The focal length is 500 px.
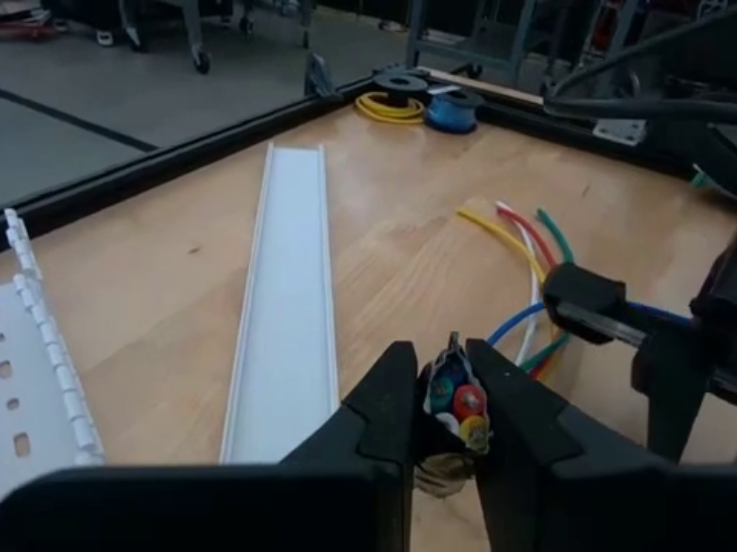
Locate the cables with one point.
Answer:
(456, 402)

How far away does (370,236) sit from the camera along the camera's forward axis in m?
0.371

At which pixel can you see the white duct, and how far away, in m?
(281, 292), 0.308 m

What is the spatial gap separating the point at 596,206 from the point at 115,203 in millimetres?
404

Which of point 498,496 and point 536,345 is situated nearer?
point 498,496

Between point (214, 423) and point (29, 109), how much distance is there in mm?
2751

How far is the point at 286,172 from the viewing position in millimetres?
440

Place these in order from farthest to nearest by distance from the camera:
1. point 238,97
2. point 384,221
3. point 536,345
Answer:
point 238,97 > point 384,221 > point 536,345

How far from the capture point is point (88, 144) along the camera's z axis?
214.6 cm

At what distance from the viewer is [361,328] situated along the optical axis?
0.946ft

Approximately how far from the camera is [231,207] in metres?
0.386

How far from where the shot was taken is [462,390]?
87 mm

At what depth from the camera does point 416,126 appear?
1.875 feet

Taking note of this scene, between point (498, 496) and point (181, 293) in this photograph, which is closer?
point (498, 496)

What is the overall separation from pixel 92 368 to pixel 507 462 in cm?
23.5

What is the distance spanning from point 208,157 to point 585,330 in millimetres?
346

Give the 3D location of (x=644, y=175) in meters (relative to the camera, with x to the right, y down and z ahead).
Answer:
(0.300, -0.110, 0.522)

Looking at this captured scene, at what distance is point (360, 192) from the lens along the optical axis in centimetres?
42.8

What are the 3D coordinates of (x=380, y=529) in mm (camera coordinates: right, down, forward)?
(1, 22, 43)
